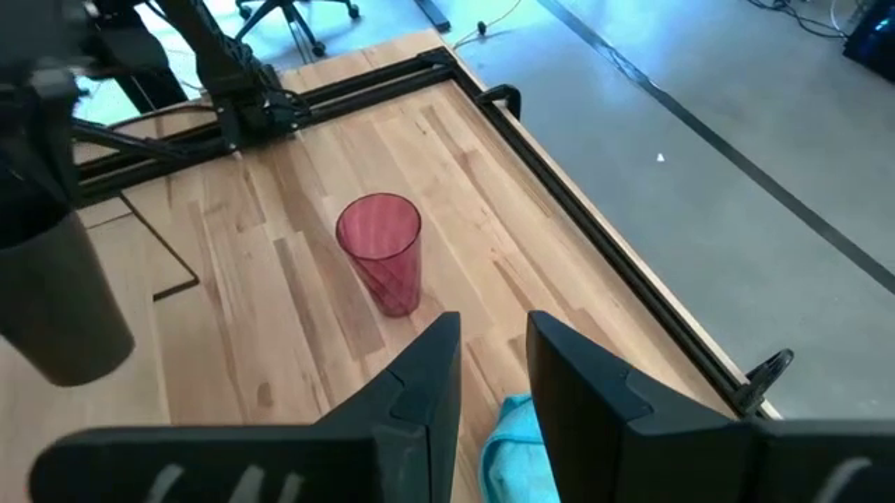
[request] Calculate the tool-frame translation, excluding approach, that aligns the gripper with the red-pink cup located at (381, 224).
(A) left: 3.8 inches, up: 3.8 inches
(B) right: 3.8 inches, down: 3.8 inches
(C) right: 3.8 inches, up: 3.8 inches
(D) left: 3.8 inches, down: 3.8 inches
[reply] (D) left: 3.8 inches, down: 3.8 inches
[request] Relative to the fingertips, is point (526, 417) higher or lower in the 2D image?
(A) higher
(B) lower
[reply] (B) lower
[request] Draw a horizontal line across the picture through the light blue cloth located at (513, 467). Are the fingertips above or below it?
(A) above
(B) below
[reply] (A) above
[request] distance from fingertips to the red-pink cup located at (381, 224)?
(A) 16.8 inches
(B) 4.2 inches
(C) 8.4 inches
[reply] (A) 16.8 inches
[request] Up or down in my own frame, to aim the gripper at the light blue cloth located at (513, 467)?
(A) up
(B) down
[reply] (B) down
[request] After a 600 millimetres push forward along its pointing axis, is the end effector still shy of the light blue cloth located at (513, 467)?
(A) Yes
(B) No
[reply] (B) No
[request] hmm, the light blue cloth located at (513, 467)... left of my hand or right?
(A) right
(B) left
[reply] (A) right
